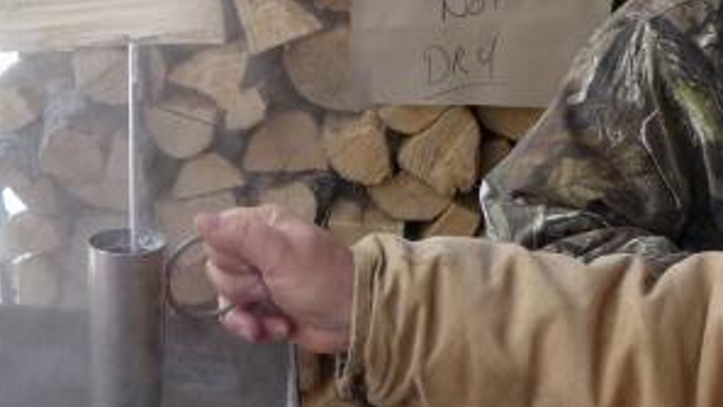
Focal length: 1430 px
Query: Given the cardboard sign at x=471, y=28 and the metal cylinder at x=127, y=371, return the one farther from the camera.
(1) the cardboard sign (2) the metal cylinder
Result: 1
